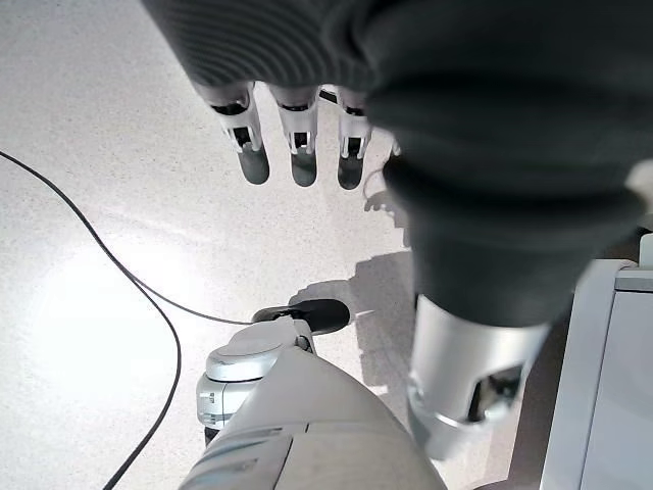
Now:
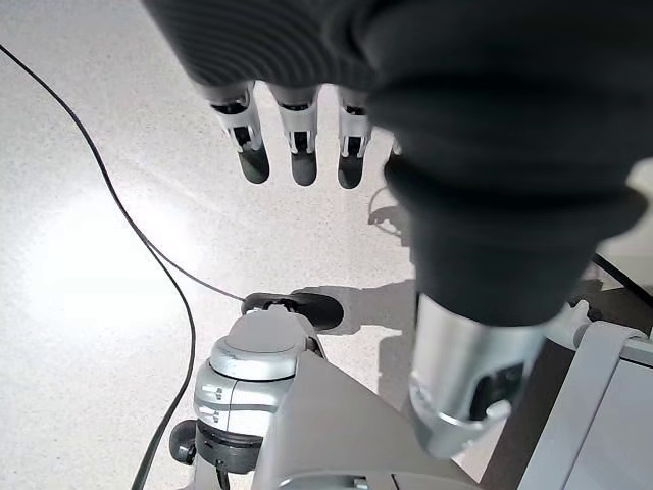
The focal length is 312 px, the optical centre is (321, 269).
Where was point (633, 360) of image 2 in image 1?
[628, 289]
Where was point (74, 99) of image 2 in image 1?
[47, 168]
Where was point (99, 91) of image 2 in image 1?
[69, 154]
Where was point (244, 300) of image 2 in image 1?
[252, 319]
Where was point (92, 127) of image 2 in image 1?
[70, 190]
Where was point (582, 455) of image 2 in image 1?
[602, 390]
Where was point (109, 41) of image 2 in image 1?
[67, 105]
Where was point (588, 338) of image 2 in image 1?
[584, 279]
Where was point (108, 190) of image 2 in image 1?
[99, 245]
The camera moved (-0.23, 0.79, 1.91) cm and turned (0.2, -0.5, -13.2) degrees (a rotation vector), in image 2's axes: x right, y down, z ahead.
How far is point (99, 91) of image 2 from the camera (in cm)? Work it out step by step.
In image 1: (69, 154)
Lens distortion: small
With the camera's turn undone = (69, 154) rotated by (-0.2, 0.5, 13.2) degrees = (106, 102)
Parallax in y = 102 - 91 = 11 px
Pixels from centre = 102 - 269 = -167 px
Depth = (focal length * move down - pixels from centre * move ahead) / parallax = (312 * 0.79 - (-167) * 1.91) / 11 = (246.48 - (-318.97)) / 11 = 565.45 / 11 = 51.4 cm
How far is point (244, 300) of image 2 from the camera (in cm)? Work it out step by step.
In image 1: (252, 319)
Lens distortion: small
With the camera's turn undone = (252, 319) rotated by (-0.2, 0.5, 13.2) degrees = (245, 303)
Parallax in y = 303 - 300 = 3 px, too small to triangulate
Depth: about 54.3 cm
